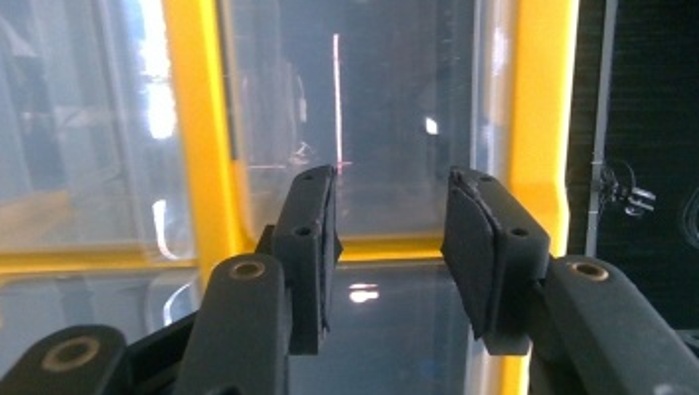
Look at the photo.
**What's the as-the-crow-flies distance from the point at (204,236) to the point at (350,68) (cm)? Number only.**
6.7

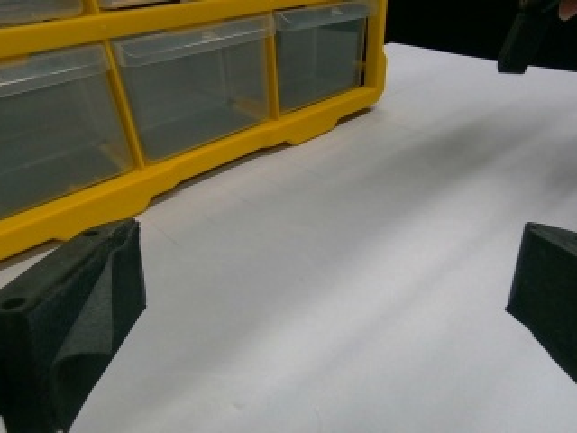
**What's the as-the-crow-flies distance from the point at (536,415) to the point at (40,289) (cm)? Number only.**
16.4

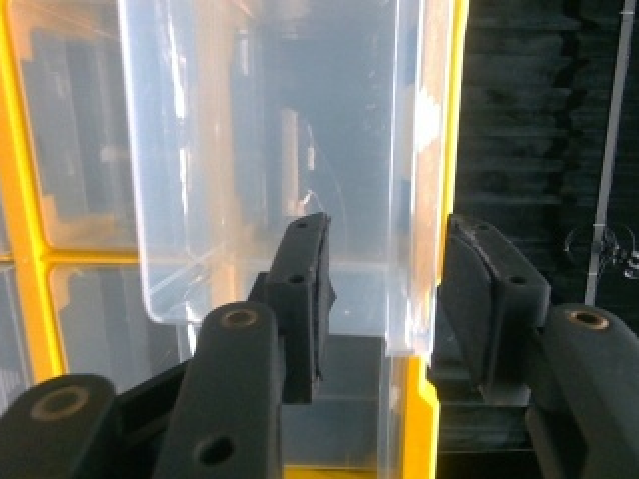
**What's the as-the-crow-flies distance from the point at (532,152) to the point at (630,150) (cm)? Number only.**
42.7

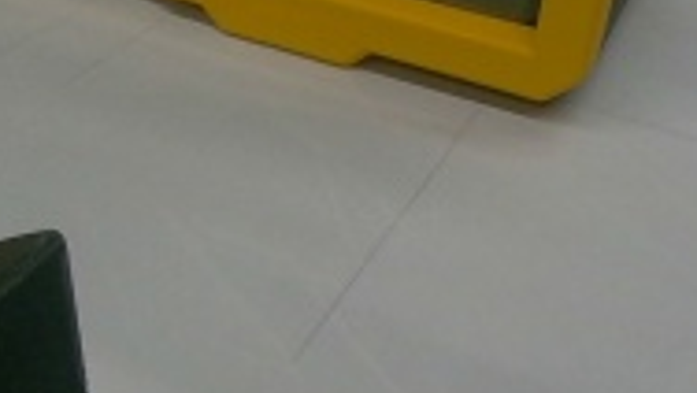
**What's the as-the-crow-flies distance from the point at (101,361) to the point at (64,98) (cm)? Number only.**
10.9

